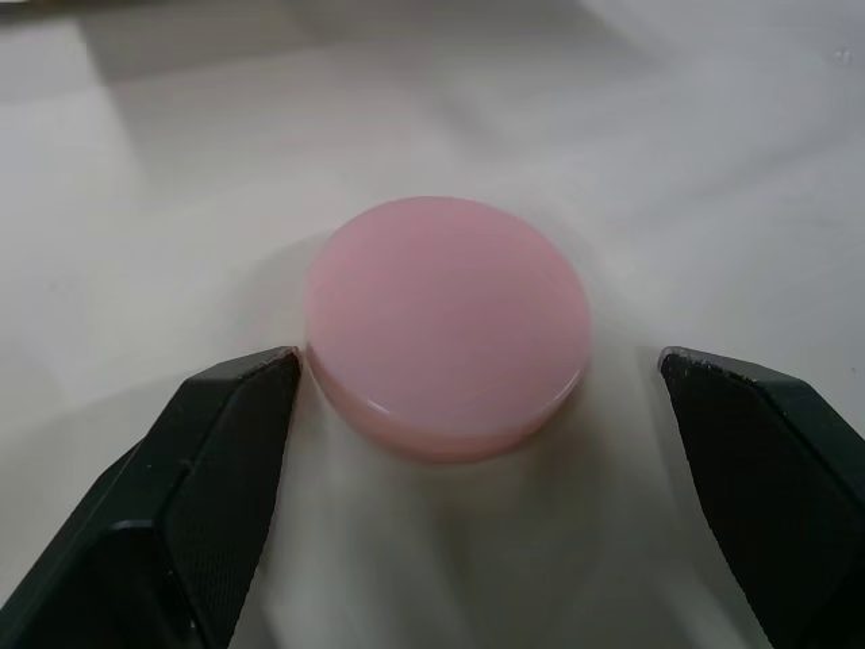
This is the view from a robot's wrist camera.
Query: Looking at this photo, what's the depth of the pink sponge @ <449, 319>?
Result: Close to 93 millimeters.
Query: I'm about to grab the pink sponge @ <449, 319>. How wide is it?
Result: Close to 51 millimeters.
